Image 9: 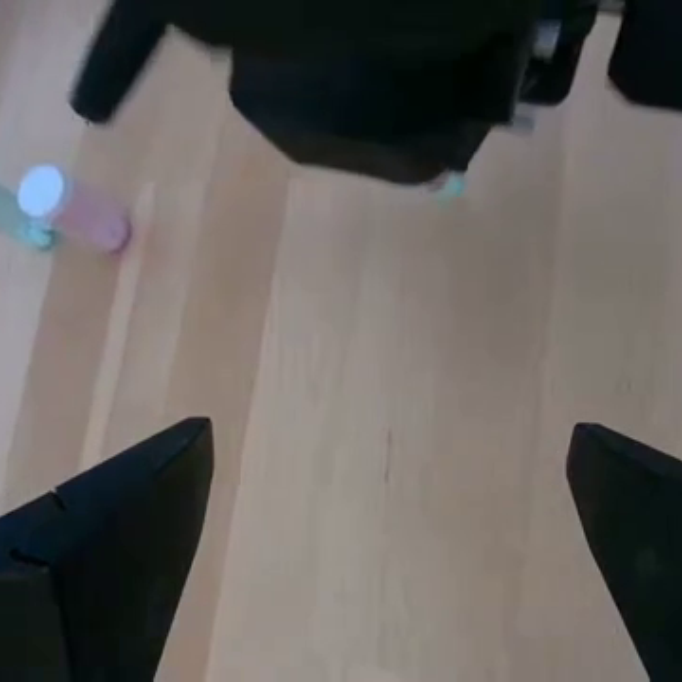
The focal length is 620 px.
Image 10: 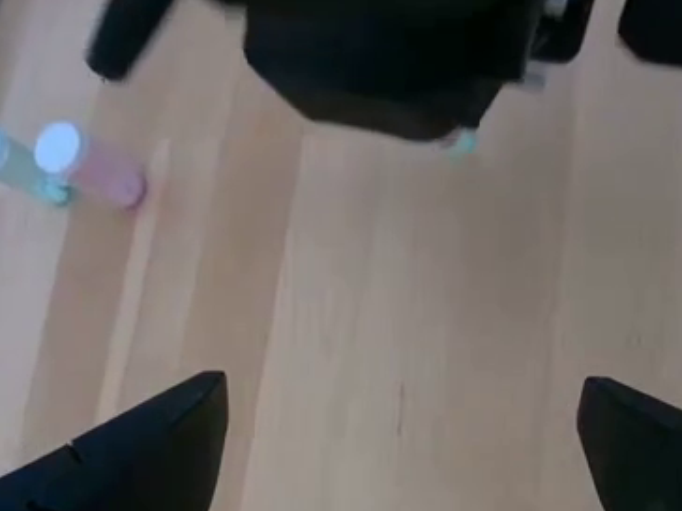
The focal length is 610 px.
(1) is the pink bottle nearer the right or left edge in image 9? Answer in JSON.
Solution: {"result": "left"}
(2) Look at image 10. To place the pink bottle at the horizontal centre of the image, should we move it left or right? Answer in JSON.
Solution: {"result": "right"}
